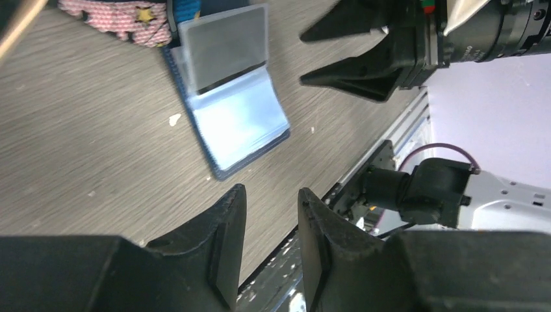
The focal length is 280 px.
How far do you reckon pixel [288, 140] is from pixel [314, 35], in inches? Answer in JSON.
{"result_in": 4.8}
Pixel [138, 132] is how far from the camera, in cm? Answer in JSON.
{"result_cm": 21.5}
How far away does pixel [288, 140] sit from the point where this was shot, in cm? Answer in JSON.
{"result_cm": 33.3}
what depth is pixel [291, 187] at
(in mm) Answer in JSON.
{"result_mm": 346}
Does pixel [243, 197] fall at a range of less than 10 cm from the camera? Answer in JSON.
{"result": false}
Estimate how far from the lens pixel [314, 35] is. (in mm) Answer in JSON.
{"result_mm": 259}
